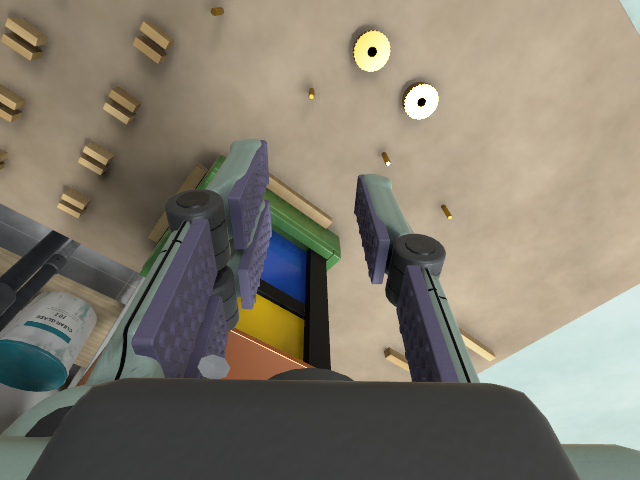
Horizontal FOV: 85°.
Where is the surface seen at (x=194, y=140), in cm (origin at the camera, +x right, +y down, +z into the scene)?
(-10.4, -8.3, 28.8)

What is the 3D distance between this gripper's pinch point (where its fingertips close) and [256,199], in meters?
0.03

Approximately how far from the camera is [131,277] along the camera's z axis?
1.51m

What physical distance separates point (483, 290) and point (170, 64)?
1.223 feet

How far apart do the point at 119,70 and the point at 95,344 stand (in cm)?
150.5

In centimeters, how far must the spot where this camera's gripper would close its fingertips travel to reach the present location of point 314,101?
17.0

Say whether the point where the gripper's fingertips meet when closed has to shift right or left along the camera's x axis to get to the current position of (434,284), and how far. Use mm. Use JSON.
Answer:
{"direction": "right", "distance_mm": 32}

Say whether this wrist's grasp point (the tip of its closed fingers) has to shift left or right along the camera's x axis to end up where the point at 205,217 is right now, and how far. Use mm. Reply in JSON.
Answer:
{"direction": "left", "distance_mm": 26}

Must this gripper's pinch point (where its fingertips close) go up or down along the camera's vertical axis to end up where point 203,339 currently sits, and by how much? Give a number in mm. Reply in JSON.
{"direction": "down", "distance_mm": 35}

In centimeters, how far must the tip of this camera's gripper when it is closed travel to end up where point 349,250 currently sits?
22.6

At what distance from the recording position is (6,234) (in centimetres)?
137.4

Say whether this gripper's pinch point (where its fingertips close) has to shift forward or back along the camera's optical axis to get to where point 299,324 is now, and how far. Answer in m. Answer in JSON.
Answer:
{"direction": "forward", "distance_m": 0.110}

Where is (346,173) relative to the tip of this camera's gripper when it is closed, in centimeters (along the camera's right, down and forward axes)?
(2.6, -4.9, 17.4)

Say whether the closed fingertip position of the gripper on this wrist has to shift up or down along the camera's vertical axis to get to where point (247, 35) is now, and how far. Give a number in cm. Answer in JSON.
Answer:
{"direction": "up", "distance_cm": 13.5}

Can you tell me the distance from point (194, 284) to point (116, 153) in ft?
0.90

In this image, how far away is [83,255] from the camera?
56.60 inches

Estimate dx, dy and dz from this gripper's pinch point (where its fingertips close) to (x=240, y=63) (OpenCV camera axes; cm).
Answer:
(-5.6, -12.0, 12.3)

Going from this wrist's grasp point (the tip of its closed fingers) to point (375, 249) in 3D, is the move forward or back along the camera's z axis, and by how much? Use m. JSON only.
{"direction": "back", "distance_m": 0.024}

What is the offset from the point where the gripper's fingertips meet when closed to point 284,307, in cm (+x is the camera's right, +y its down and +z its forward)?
(-2.2, 5.7, 11.1)

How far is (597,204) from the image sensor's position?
328 mm
